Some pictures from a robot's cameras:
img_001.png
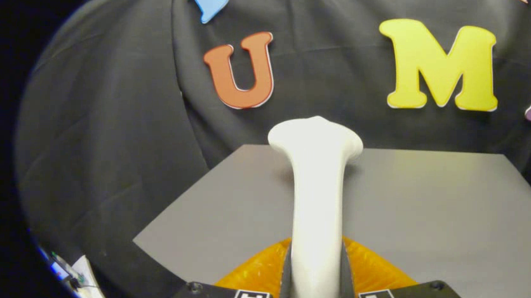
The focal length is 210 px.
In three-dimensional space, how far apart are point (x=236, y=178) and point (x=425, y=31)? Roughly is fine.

Roughly 63 cm

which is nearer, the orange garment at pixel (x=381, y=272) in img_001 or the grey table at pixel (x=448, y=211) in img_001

The orange garment

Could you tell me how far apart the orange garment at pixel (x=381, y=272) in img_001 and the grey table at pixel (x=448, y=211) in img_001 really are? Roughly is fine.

Roughly 16 cm

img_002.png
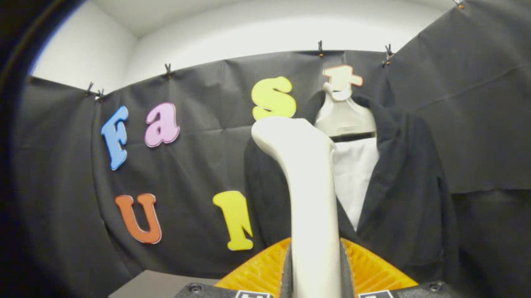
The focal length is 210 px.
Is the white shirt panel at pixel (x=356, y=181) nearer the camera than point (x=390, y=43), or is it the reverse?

The white shirt panel at pixel (x=356, y=181)

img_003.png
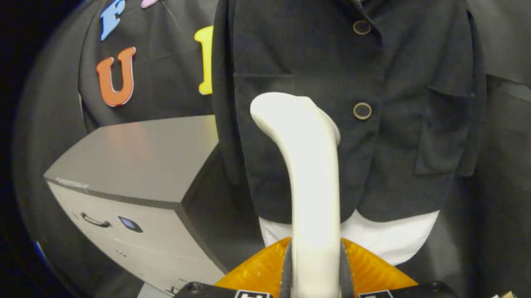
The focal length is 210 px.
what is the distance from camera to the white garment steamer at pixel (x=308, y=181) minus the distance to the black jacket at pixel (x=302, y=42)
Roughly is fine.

Roughly -9 cm

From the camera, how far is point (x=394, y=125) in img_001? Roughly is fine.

Roughly 51 cm

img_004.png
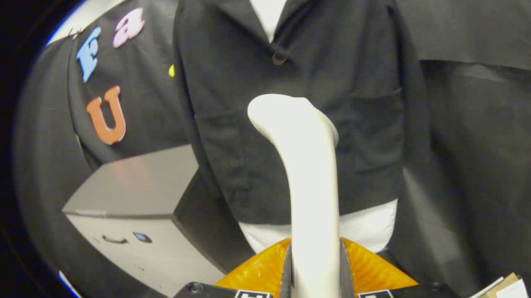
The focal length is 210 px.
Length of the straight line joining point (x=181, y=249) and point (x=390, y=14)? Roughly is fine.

Roughly 64 cm

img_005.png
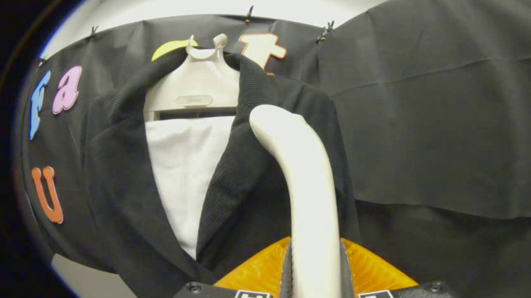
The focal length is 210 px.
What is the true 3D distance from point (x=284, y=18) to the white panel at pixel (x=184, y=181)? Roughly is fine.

Roughly 95 cm

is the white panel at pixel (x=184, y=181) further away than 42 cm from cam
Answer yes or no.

No

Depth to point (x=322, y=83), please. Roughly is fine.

Roughly 79 cm

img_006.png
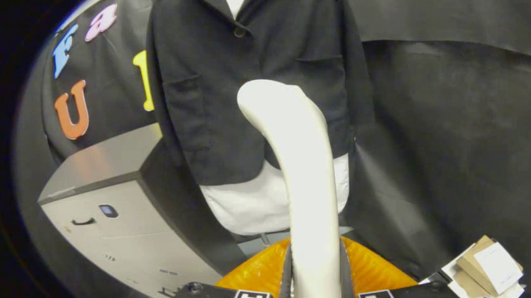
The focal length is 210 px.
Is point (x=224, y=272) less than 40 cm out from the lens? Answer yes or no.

No

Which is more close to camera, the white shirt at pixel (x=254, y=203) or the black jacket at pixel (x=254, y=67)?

The black jacket

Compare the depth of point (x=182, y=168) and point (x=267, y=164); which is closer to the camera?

Point (x=267, y=164)

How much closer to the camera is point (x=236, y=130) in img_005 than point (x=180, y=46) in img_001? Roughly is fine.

45 cm

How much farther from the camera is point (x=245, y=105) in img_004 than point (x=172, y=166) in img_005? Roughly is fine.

9 cm

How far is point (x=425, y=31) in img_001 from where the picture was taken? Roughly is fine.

Roughly 33 cm

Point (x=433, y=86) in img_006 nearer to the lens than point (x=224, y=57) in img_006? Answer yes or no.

No

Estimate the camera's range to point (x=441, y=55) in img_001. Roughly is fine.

Roughly 34 cm

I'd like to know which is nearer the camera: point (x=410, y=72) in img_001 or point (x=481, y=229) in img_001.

Point (x=481, y=229) in img_001

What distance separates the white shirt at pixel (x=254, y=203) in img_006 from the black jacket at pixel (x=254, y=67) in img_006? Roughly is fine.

Roughly 32 cm

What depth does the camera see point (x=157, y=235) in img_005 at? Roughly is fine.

Roughly 18 cm

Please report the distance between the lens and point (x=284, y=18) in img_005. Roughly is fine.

Roughly 79 cm

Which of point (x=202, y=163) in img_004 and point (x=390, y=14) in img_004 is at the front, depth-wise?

Point (x=390, y=14) in img_004

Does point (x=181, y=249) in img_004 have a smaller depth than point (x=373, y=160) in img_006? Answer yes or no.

Yes

